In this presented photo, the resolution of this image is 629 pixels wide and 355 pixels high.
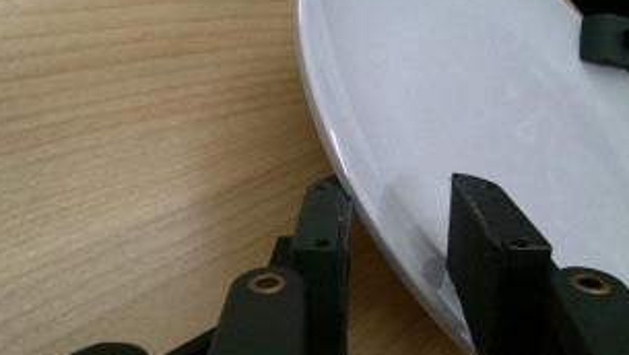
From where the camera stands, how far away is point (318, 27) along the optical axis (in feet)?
0.40

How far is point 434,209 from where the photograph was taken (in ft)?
0.44

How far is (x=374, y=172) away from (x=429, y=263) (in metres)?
0.03

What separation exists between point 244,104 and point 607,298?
0.12 metres

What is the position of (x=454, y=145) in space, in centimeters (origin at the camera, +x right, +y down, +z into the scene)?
(5.3, -1.2, 16.5)

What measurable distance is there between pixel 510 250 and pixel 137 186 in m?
0.10

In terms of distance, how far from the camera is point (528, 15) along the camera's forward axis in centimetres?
20.9

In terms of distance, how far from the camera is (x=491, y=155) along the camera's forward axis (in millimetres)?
174

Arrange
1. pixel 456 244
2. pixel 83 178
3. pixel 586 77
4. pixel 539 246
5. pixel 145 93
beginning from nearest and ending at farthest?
pixel 539 246 → pixel 456 244 → pixel 83 178 → pixel 145 93 → pixel 586 77

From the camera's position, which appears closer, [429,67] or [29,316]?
[29,316]

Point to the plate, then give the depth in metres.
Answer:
[481,65], 0.193 metres

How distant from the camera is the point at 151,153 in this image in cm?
12.9

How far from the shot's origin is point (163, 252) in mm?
117

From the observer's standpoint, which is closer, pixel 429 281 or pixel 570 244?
pixel 429 281

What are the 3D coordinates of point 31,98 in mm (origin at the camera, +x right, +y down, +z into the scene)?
(-72, -20, 122)

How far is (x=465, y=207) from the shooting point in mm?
86

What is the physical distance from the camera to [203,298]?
0.12 meters

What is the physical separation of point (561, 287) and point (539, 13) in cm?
19.1
